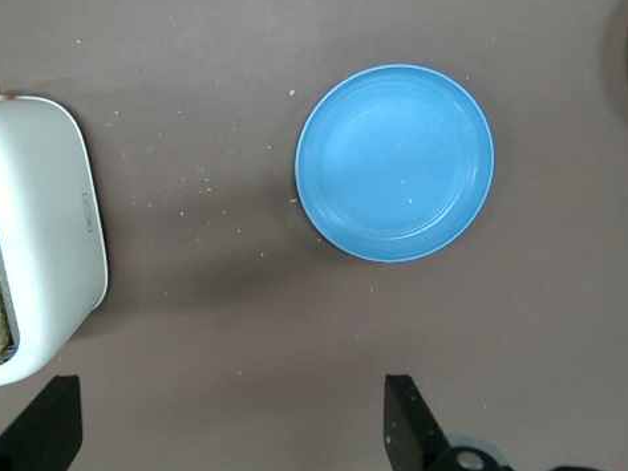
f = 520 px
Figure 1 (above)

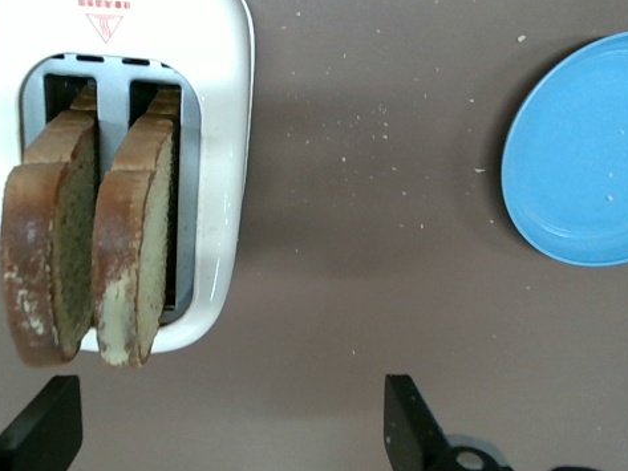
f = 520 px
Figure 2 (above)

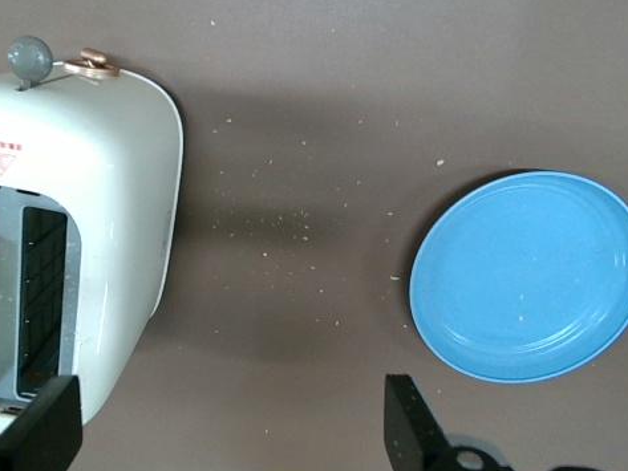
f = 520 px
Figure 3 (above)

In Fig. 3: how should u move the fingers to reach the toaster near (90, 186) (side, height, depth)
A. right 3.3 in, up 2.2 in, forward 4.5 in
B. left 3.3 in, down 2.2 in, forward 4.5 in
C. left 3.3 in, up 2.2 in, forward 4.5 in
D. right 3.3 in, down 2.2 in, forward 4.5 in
C. left 3.3 in, up 2.2 in, forward 4.5 in
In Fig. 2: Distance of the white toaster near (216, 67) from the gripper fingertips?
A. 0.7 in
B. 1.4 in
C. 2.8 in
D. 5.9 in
D. 5.9 in
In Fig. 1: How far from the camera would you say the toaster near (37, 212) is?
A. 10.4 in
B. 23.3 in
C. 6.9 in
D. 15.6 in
D. 15.6 in
